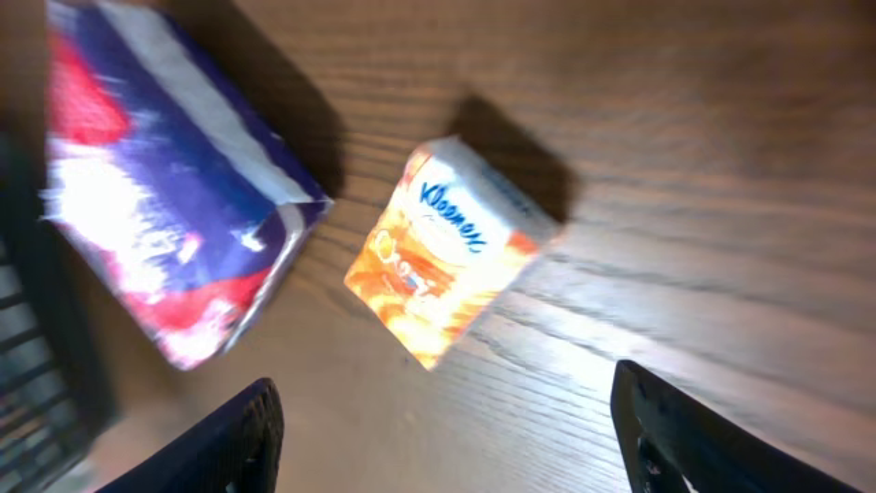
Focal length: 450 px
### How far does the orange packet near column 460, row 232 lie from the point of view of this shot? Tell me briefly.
14.3cm or so.

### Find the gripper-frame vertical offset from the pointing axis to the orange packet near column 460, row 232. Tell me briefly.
Around 1.5cm up, I think.

